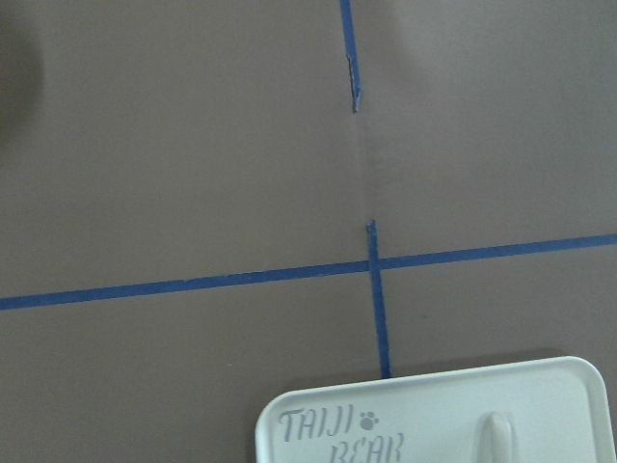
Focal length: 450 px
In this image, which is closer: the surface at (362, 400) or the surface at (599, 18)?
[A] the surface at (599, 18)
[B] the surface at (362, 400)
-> [B]
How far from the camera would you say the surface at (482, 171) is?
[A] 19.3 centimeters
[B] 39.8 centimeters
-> [B]
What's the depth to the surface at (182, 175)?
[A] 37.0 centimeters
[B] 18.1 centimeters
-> [A]
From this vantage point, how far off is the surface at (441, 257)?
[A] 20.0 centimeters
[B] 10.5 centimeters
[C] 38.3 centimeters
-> [C]
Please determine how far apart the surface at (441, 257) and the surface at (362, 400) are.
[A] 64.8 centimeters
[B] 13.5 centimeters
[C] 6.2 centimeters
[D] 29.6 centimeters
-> [B]
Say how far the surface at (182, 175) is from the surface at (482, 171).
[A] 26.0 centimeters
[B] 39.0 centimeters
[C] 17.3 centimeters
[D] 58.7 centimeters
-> [A]
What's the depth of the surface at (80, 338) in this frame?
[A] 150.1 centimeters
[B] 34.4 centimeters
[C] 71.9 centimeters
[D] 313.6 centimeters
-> [B]
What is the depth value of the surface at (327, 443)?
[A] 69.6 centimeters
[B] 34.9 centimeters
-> [B]
